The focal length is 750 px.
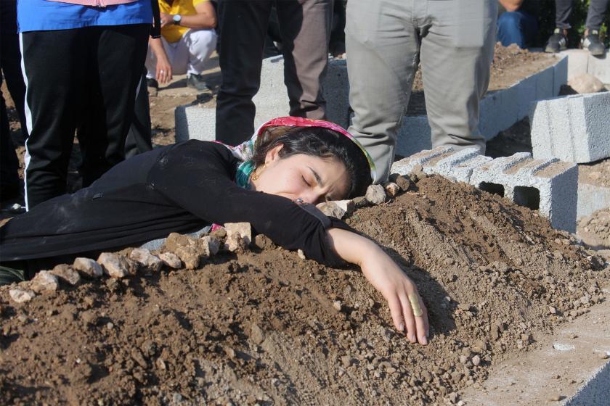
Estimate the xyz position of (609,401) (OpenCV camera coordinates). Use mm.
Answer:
(959, 625, 2369)

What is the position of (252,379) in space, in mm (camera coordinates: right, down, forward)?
(-137, 461, 1963)

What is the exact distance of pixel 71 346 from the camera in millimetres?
1838

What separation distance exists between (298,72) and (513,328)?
275 cm

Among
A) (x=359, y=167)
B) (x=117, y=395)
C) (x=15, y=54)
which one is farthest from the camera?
(x=15, y=54)

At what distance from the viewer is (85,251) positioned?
256 centimetres

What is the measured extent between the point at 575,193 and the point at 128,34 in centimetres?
234

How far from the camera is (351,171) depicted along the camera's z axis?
276 cm

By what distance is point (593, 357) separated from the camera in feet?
7.95

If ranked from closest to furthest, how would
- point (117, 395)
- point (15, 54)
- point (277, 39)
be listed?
point (117, 395) < point (15, 54) < point (277, 39)

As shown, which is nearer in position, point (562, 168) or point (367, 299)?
point (367, 299)

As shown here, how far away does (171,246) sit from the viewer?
7.71ft

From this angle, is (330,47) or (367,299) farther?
(330,47)

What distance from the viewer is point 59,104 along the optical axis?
356cm

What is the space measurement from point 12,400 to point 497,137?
225 inches

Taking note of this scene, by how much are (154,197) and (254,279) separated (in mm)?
494

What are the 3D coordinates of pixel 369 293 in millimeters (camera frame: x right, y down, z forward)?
(210, 295, 2438)

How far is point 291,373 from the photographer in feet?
6.73

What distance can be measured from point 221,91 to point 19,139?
256cm

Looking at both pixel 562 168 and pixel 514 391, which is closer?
pixel 514 391

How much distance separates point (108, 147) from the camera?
153 inches

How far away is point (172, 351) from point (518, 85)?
5825 mm

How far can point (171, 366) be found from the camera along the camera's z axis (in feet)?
6.19
